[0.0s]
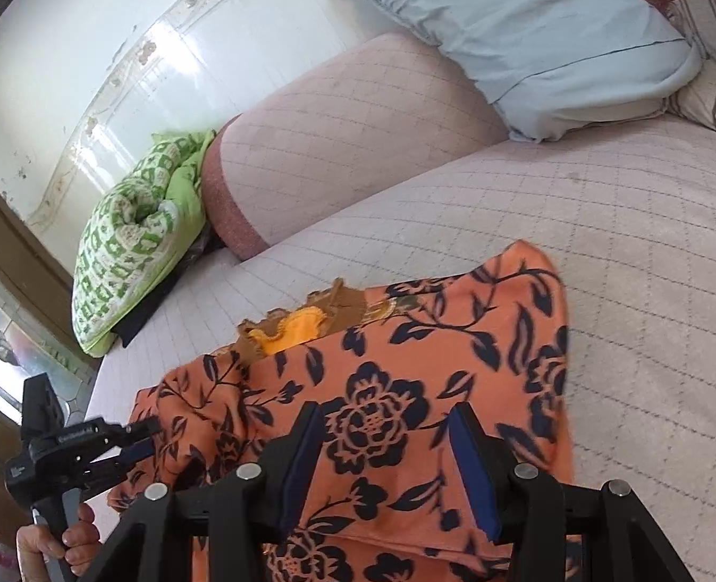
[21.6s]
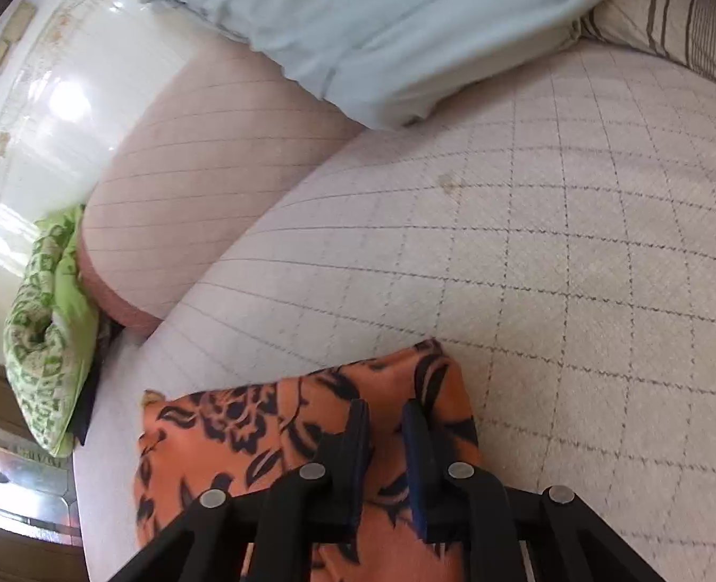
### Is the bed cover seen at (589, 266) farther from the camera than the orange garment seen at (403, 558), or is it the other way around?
The bed cover.

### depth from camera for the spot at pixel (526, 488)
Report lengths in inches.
Roughly 4.1 inches.

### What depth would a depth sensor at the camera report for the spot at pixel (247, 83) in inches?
Roughly 11.1 inches.

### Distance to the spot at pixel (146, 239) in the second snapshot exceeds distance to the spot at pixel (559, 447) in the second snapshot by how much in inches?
Roughly 10.1 inches.

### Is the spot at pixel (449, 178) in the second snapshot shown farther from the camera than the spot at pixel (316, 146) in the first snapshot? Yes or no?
No.

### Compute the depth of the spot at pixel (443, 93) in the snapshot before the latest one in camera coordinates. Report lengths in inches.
Roughly 14.7 inches.

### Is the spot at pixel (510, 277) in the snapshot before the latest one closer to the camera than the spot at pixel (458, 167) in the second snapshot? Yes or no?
Yes.

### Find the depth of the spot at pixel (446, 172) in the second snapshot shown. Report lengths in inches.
Roughly 8.2 inches.

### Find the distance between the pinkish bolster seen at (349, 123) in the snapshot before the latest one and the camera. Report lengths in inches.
Roughly 16.4 inches.

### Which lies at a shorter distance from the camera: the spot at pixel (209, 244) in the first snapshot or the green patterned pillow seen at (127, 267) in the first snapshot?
The green patterned pillow seen at (127, 267) in the first snapshot.

